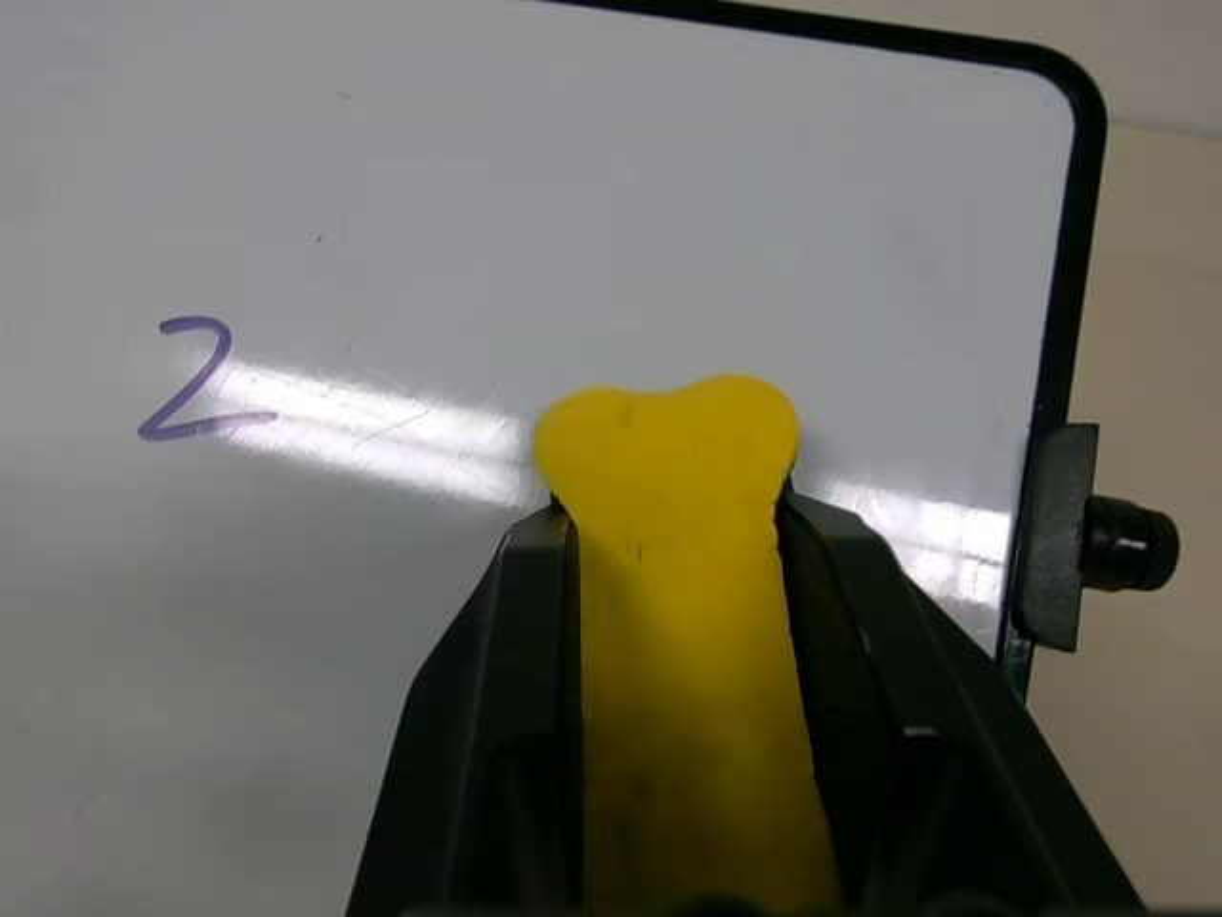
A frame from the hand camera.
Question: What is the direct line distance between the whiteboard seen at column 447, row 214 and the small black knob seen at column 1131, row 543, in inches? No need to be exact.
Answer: 4 inches

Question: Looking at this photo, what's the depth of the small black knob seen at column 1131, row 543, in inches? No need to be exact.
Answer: 4 inches from the camera.

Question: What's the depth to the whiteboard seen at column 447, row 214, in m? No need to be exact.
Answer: The depth is 0.12 meters.

